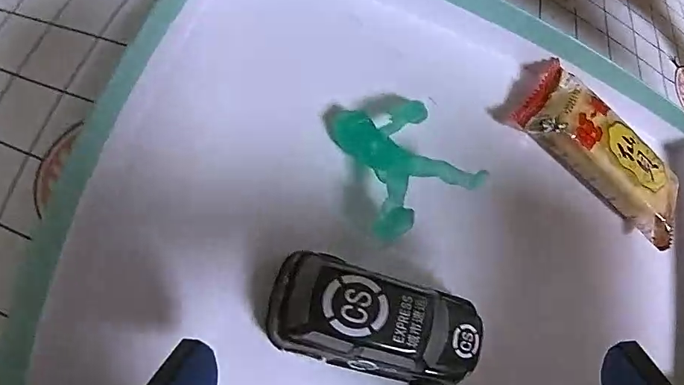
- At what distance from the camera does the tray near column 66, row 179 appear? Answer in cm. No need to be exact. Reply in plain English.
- The depth of the tray near column 66, row 179 is 12 centimetres.
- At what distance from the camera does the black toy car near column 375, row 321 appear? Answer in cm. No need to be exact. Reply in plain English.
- The depth of the black toy car near column 375, row 321 is 14 centimetres.
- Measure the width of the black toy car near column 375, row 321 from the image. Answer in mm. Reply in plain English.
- The true width of the black toy car near column 375, row 321 is 32 millimetres.
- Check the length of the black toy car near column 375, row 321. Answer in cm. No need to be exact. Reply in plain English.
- At full length, the black toy car near column 375, row 321 measures close to 7 centimetres.
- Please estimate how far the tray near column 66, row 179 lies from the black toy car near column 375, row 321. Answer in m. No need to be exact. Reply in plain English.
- The vector from the tray near column 66, row 179 to the black toy car near column 375, row 321 has a length of 0.11 metres.
